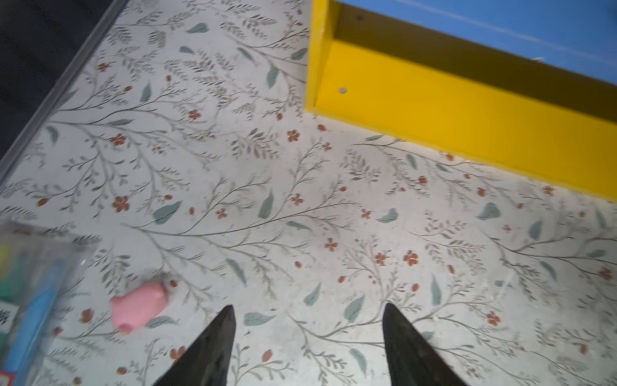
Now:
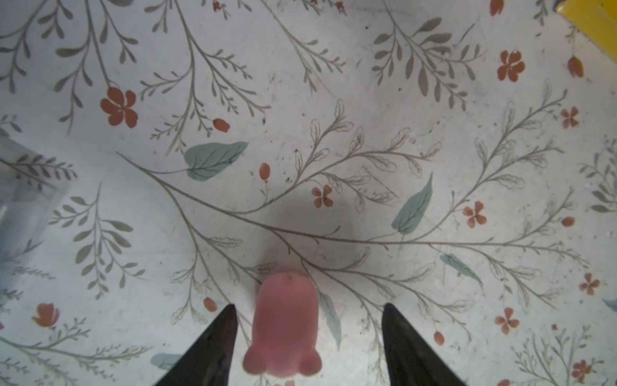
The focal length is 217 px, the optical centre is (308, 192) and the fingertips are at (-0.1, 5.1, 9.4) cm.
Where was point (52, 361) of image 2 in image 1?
[90, 342]
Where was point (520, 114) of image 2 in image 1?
[304, 152]
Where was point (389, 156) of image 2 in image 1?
[249, 187]
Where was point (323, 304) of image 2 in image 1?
[232, 265]
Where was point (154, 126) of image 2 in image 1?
[137, 207]
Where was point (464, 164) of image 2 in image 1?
[285, 179]
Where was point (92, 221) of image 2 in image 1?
[109, 259]
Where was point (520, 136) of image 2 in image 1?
[307, 160]
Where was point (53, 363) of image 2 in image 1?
[91, 343]
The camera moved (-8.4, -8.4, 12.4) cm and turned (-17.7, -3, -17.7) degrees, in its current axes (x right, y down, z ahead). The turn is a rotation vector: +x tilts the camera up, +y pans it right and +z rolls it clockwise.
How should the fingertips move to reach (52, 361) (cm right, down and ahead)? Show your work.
Same point in image 1: (90, 342)
Lens distortion: small
With the camera's turn undone = (90, 342) rotated by (17.7, 3, 17.7) degrees = (111, 197)
Shift in y = 197 - 361 = -164 px
Pixels from centre = 197 - 192 = 5 px
Depth = (focal length * move down - pixels from centre * move ahead) / shift = (217 * (-8.4) - 5 * 12.4) / (-164) = (-1822.8 - 62) / (-164) = -1884.8 / (-164) = 11.5 cm
Right of the camera: about -13.6 cm
Down from the camera: about 8.4 cm
Offset = (right, down, depth) - fingertips = (-13.6, 8.4, 11.5) - (-0.1, 5.1, 9.4) = (-13.5, 3.3, 2.1) cm
Is that point where the fingertips would close? no
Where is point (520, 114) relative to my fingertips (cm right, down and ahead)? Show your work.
Same point in image 1: (304, 152)
Lens distortion: small
With the camera's turn undone = (304, 152) rotated by (17.7, 3, 17.7) degrees = (340, 80)
Shift in x = 340 - 520 = -180 px
Pixels from centre = 340 - 308 = 32 px
Depth = (focal length * move right - pixels from centre * move ahead) / shift = (217 * (-8.4) - 32 * 12.4) / (-180) = (-1822.8 - 396.8) / (-180) = -2219.6 / (-180) = 12.3 cm
Right of the camera: about 12.0 cm
Down from the camera: about -4.2 cm
Offset = (right, down, depth) - fingertips = (12.0, -4.2, 12.3) - (-0.1, 5.1, 9.4) = (12.1, -9.3, 2.9) cm
Is that point where the fingertips would close? no
